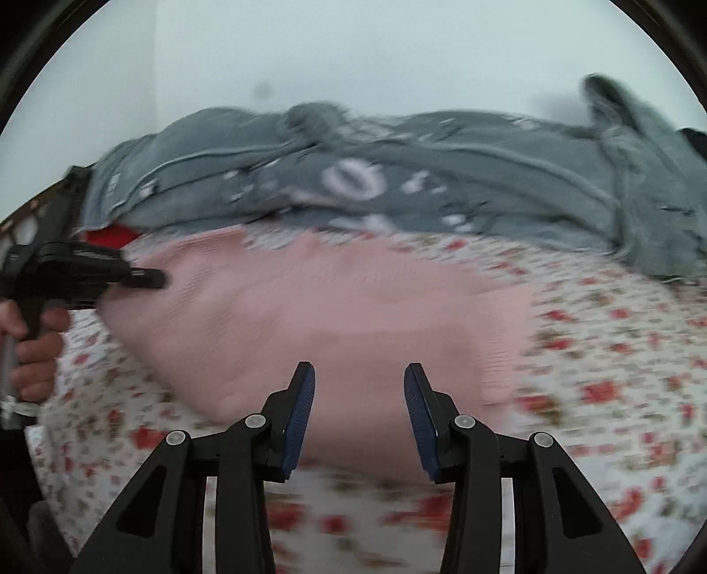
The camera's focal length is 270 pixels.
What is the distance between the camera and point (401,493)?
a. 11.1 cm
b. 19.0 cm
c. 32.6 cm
a

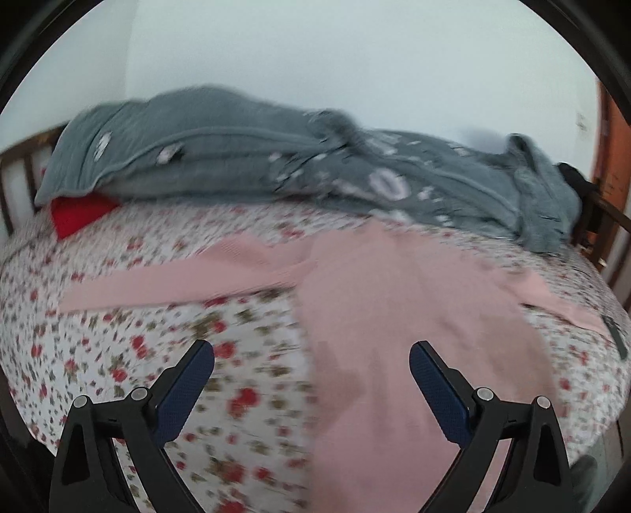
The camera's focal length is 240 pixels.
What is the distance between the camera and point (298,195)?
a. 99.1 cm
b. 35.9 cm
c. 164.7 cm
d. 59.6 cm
d

